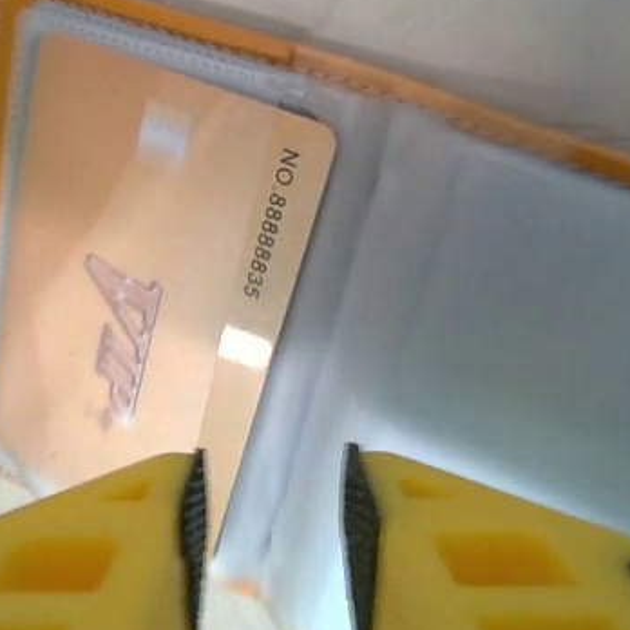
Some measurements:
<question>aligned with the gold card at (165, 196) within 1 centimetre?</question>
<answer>no</answer>
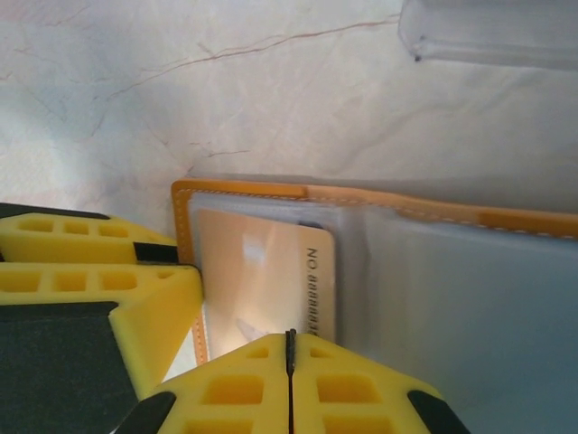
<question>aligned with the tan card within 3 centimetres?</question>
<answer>yes</answer>
